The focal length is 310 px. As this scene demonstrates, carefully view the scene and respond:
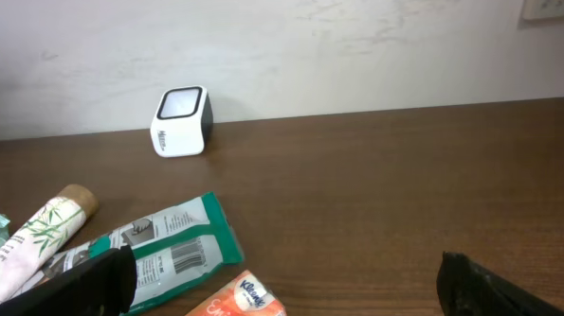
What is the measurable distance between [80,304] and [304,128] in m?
0.52

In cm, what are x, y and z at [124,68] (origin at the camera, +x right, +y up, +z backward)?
(-31.6, 18.0, -61.0)

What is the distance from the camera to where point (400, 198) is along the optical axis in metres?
0.37

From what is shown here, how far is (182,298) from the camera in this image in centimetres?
28.7

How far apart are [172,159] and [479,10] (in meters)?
0.56

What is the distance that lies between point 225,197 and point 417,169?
26.4cm

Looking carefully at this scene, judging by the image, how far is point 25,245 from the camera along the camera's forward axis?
326 millimetres

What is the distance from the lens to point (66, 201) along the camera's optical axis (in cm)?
38.3

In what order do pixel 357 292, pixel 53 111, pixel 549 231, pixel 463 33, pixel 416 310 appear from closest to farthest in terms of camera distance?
pixel 416 310, pixel 357 292, pixel 549 231, pixel 463 33, pixel 53 111

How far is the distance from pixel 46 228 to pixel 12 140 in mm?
535

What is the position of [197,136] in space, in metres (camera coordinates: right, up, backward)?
(-0.142, 0.036, -0.516)

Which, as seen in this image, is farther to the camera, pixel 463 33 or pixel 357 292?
pixel 463 33

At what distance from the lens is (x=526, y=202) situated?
339mm

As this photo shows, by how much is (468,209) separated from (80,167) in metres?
0.61

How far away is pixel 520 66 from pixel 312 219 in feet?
1.57

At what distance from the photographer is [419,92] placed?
575 millimetres

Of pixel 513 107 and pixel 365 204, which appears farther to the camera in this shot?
pixel 513 107

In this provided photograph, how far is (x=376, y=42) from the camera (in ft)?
1.76

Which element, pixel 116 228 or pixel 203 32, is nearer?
pixel 116 228

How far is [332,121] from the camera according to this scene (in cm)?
58.4

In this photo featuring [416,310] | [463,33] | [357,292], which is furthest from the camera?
[463,33]

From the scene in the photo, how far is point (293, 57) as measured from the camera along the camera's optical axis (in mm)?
566

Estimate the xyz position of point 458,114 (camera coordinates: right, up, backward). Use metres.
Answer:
(0.313, 0.078, -0.546)
